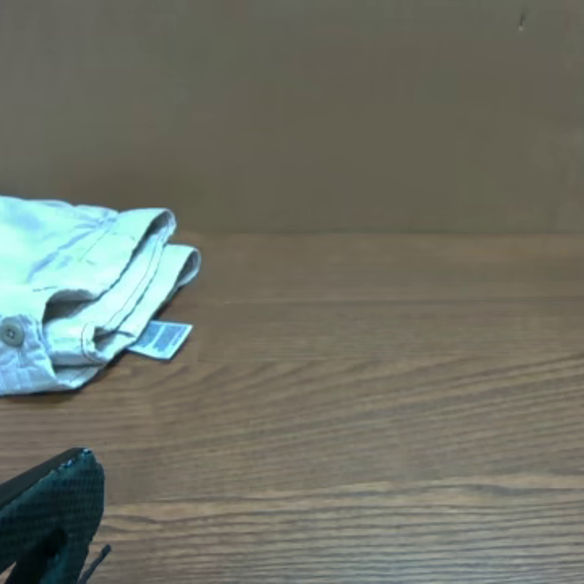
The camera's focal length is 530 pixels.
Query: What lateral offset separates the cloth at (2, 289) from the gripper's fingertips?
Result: 26.0 centimeters left
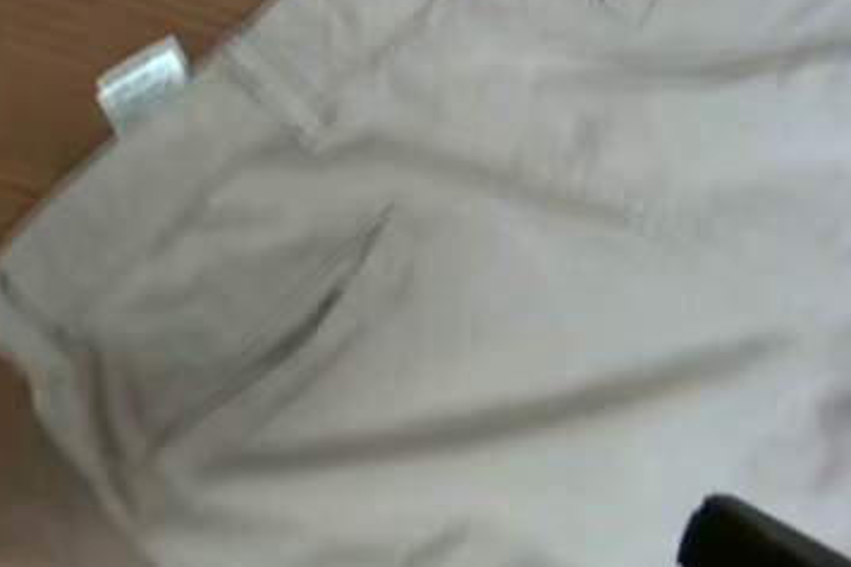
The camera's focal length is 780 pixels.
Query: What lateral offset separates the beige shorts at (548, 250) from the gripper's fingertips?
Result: 9.5 centimeters right
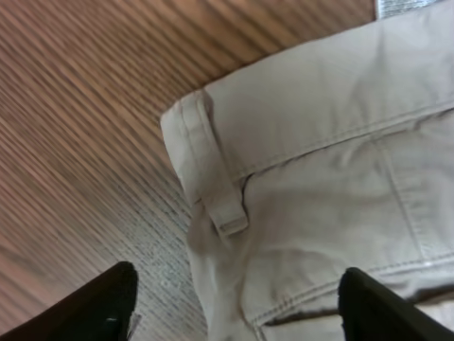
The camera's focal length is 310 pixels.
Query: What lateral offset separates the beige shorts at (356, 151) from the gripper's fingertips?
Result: 4.9 centimeters right
